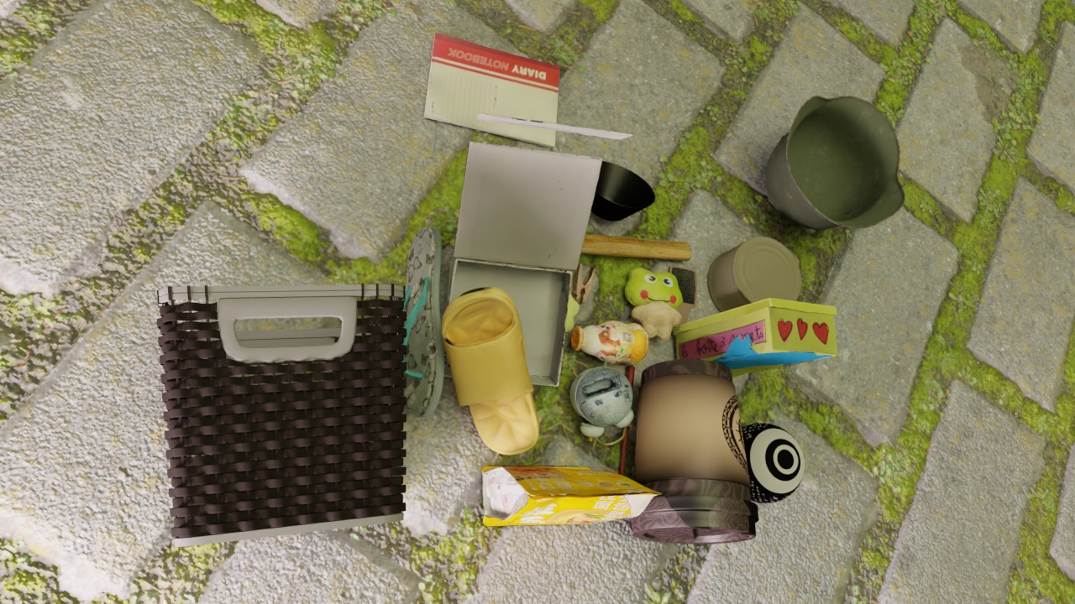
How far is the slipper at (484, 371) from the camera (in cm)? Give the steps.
Edge pixels: (475, 288), (511, 455)
Physical size parallel to the image plane: about 21.3 cm
Size in the image = sqrt((511 - 475)^2 + (455 - 288)^2) = 171 px
Focal length: about 770 px
Depth = focal length * physical size / size in the image = 770 * 21.3 / 171 = 95.9 cm
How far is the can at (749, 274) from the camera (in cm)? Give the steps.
Edge pixels: (707, 280), (799, 266)
Physical size parallel to the image plane: about 15.0 cm
Size in the image = sqrt((799 - 707)^2 + (280 - 266)^2) = 93 px
Depth = focal length * physical size / size in the image = 770 * 15.0 / 93 = 124.2 cm
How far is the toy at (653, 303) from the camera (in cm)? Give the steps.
Edge pixels: (648, 270), (649, 337)
Physical size parallel to the image plane: about 10.2 cm
Size in the image = sqrt((649 - 648)^2 + (337 - 270)^2) = 67 px
Depth = focal length * physical size / size in the image = 770 * 10.2 / 67 = 117.2 cm
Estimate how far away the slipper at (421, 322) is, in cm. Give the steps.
Edge pixels: (425, 227), (423, 415)
Physical size parallel to the image plane: about 24.8 cm
Size in the image = sqrt((425 - 423)^2 + (415 - 227)^2) = 188 px
Depth = focal length * physical size / size in the image = 770 * 24.8 / 188 = 101.6 cm
